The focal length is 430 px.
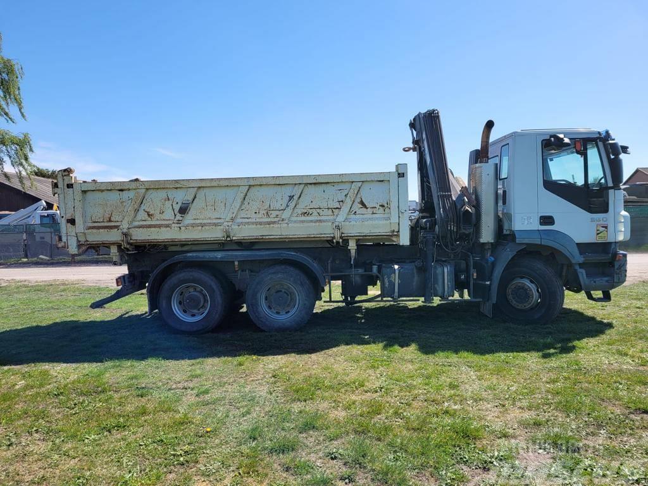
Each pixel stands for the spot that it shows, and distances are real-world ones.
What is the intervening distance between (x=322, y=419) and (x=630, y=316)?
6.25 m

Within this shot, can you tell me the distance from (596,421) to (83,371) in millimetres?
5348

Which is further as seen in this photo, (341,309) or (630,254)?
(630,254)

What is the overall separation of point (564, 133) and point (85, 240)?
7.95m

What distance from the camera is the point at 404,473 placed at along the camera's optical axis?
2.91m

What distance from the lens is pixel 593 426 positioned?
3525 mm

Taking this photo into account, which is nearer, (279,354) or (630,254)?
(279,354)

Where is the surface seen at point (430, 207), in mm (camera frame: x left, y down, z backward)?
(-1948, -642, -7859)

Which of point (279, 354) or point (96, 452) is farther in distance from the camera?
point (279, 354)

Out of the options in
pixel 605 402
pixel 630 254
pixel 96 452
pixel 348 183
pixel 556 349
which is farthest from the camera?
pixel 630 254

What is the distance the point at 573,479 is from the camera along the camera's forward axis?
2.85 meters

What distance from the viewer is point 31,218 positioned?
26.7 metres

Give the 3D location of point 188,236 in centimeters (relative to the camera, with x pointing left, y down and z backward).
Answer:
(218, -11, -693)

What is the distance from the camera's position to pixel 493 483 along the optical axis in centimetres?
282

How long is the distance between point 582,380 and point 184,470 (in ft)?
13.0

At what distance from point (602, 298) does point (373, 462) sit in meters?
6.06

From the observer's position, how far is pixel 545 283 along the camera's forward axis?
6.98 m

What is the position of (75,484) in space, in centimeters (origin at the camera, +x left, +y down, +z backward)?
(166, 161, -288)

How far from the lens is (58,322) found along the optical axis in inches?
314

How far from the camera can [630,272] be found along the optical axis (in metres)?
12.8

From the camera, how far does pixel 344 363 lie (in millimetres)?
5277

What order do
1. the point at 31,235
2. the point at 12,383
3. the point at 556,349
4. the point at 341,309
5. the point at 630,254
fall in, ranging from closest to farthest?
the point at 12,383 < the point at 556,349 < the point at 341,309 < the point at 630,254 < the point at 31,235

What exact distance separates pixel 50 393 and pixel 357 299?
5.25 meters
